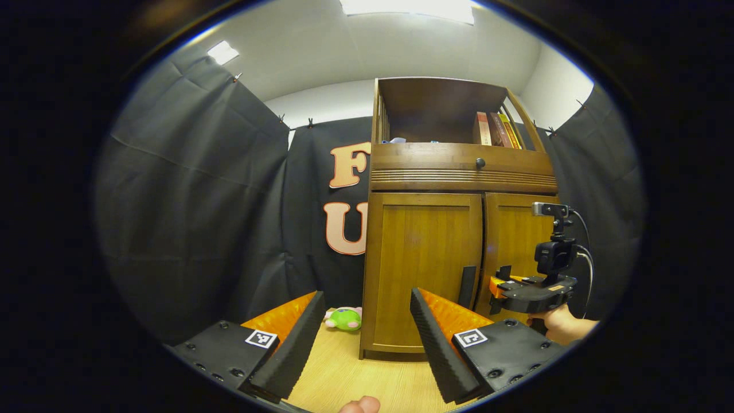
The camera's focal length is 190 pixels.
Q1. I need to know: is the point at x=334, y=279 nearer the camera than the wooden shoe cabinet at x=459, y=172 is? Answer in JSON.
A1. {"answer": false}

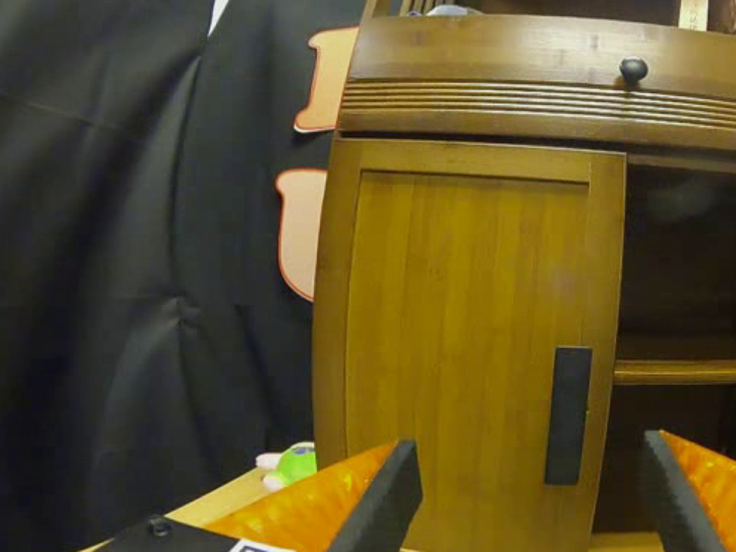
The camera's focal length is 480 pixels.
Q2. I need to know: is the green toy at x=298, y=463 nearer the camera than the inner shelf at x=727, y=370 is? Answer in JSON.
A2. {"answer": false}

